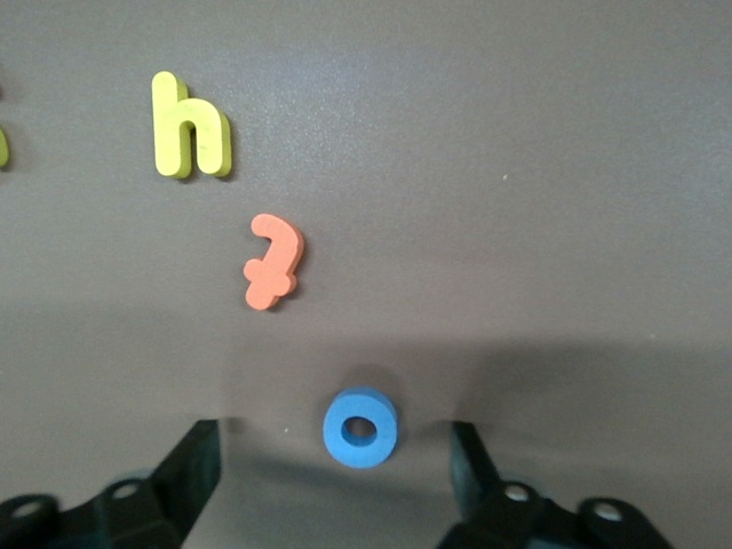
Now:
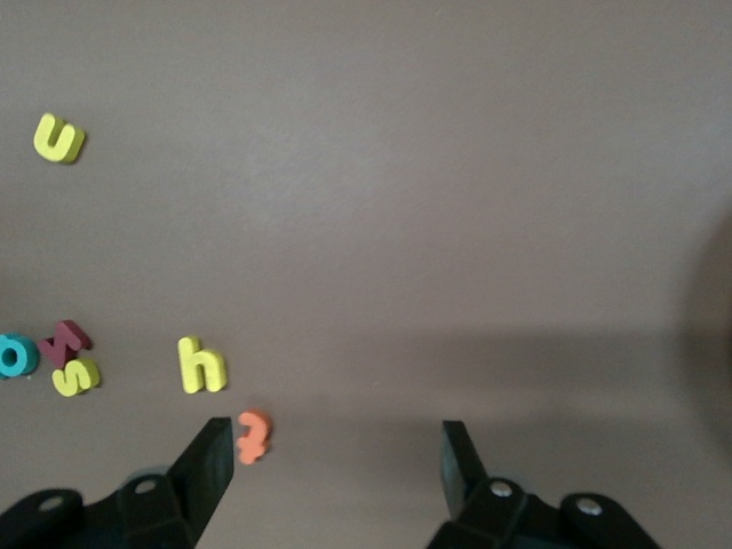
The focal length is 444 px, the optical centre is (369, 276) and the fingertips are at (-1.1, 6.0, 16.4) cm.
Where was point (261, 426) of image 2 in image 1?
[287, 241]
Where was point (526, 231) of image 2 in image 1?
out of view
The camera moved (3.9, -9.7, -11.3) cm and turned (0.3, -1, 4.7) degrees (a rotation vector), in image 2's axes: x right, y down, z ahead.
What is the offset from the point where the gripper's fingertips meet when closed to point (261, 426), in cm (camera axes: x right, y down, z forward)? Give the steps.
Match in image 1: (287, 241)
Lens distortion: small
Without the rotation = (287, 241) rotated by (-0.3, 1, -4.7) degrees = (293, 250)
Shift in y = 250 - 426 = -176 px
Pixels from centre = 250 - 276 = -26 px
Depth = (focal length × move down - pixels from centre × move ahead) / shift = (444 × (-9.7) - (-26) × (-11.3)) / (-176) = (-4306.8 - 293.8) / (-176) = -4600.6 / (-176) = 26.1 cm
Right of the camera = (x - centre x) × depth / focal length = (261 - 369) × 26.1 / 444 = -6.3 cm
Down from the camera = (y - centre y) × depth / focal length = (426 - 276) × 26.1 / 444 = 8.8 cm
Offset = (right, down, depth) - fingertips = (-6.3, 8.8, 26.1) - (-1.1, 6.0, 16.4) = (-5.2, 2.8, 9.7) cm
If I closed now, would that point be between the fingertips? no
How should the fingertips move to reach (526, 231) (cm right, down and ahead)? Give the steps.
Match in image 1: out of view, so can't triangulate
Estimated depth ≈ 24.1 cm
Right of the camera = (x - centre x) × depth / focal length = (526 - 369) × 24.1 / 444 = 8.5 cm
Down from the camera = (y - centre y) × depth / focal length = (231 - 276) × 24.1 / 444 = -2.4 cm
Offset = (right, down, depth) - fingertips = (8.5, -2.4, 24.1) - (-1.1, 6.0, 16.4) = (9.6, -8.4, 7.7) cm
If I closed now, would that point be between the fingertips? no
